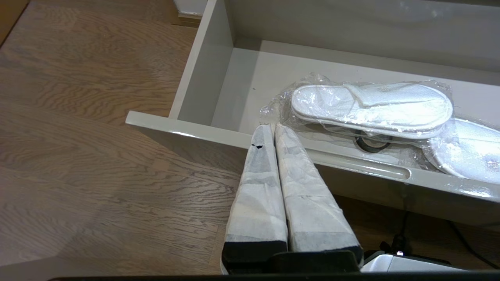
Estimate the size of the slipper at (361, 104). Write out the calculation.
Physical size ≈ 27.7 cm
Edge pixels: (292, 97), (451, 115)
Size in the image = √((451 - 292)² + (115 - 97)²) = 160 px
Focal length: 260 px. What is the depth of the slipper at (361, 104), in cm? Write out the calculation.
Distance from the camera = focal length × physical size / size in the image = 260 × 27.7 / 160 = 45.0 cm
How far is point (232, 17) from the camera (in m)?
0.522
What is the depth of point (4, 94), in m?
1.151
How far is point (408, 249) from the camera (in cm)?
79.2
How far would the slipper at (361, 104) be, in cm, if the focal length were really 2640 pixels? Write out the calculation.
Distance from the camera = focal length × physical size / size in the image = 2640 × 27.7 / 160 = 457.1 cm
